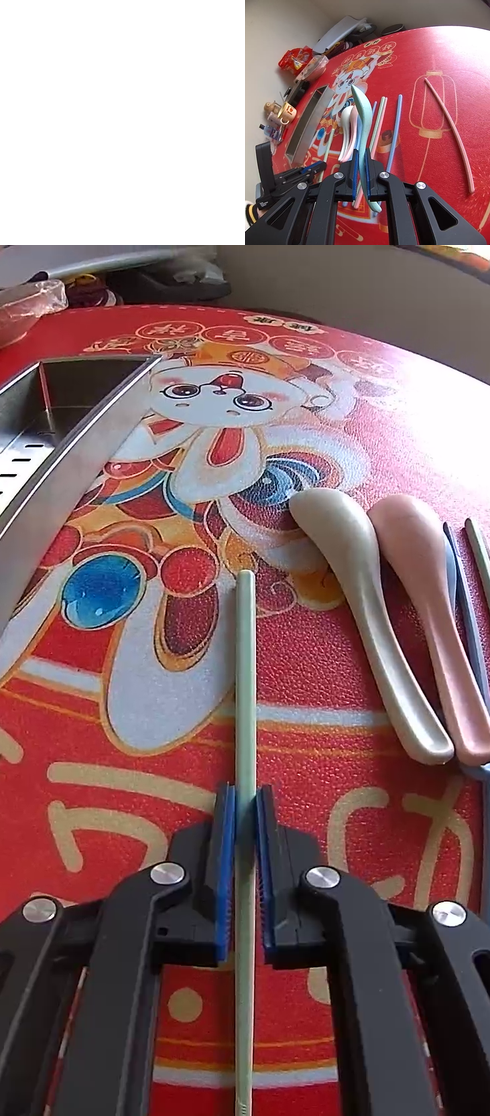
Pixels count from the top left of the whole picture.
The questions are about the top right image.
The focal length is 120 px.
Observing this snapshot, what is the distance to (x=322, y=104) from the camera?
13.98 inches

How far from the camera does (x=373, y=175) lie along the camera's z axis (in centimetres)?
7.8

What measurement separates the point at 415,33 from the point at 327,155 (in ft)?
1.71

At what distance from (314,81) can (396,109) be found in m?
0.60

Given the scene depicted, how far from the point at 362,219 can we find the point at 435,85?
280 millimetres

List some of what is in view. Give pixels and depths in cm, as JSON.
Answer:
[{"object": "teal spoon", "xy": [364, 117], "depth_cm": 11.7}, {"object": "small bottle", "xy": [270, 130], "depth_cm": 56.1}, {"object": "jar", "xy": [270, 107], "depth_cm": 60.5}]

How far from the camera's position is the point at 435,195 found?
52 millimetres

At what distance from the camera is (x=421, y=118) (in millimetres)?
185

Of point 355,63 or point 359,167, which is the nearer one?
point 359,167

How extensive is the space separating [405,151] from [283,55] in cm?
109.4

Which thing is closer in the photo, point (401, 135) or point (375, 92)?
point (401, 135)

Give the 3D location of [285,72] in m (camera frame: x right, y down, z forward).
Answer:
(-0.662, -0.420, 0.719)

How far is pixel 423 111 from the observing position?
0.615ft

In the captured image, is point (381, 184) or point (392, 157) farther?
point (392, 157)

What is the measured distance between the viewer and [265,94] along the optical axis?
1.986 feet

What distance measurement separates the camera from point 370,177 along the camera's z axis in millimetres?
75

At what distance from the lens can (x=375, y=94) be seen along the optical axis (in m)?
0.27

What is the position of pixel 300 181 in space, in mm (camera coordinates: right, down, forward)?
(-116, 105, 161)
